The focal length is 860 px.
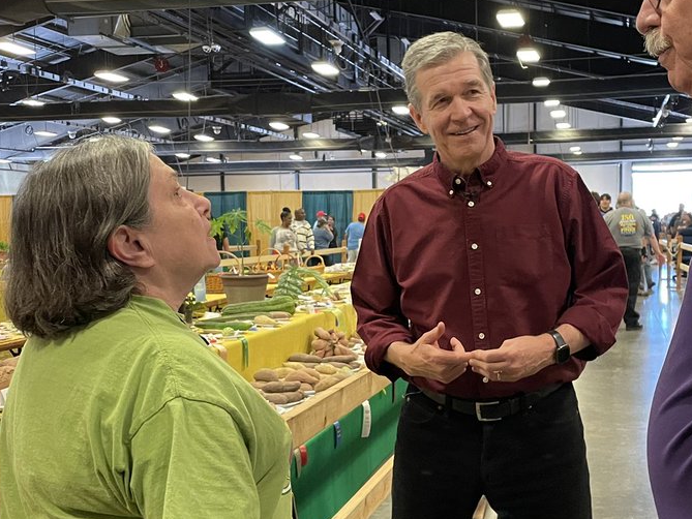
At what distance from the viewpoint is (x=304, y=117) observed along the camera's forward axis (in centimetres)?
2449

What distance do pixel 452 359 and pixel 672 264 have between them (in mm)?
20240

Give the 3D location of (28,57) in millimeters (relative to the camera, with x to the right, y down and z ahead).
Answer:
(-5456, -3474, 15431)

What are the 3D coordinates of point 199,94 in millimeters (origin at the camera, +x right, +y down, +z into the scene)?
(-3453, -3893, 20855)

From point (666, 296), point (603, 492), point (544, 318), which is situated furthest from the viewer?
point (666, 296)

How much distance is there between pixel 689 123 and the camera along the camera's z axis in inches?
790

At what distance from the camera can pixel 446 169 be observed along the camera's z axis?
2.22 m

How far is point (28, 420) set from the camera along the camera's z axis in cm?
117

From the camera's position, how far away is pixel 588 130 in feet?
69.9

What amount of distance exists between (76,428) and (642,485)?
4.31 meters

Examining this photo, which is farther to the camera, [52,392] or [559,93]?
[559,93]

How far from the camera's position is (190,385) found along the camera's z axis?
3.54ft

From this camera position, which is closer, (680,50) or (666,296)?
(680,50)

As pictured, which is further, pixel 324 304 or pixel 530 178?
pixel 324 304

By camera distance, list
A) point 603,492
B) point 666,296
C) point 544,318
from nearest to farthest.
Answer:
point 544,318 → point 603,492 → point 666,296

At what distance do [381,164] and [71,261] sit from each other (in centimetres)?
2817

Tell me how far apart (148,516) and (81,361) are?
23 centimetres

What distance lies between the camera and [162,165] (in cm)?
133

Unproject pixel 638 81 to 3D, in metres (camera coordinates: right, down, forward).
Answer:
(5.06, -3.08, 14.67)

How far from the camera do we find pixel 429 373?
2.00 meters

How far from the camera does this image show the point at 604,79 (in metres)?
15.3

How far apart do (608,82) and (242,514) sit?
15240mm

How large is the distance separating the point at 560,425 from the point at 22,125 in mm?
29750
